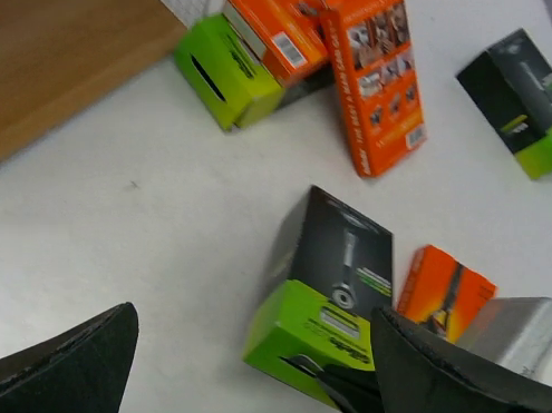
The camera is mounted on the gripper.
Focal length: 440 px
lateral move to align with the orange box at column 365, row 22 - right by 0.09m
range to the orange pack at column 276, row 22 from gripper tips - 0.36m
